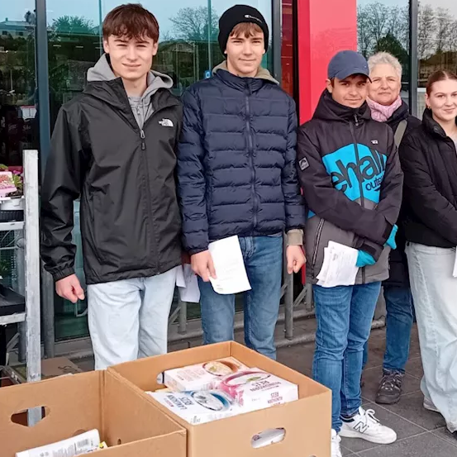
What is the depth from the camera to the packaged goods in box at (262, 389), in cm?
164.3
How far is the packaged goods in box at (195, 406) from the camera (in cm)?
157.7
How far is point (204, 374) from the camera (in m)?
1.78
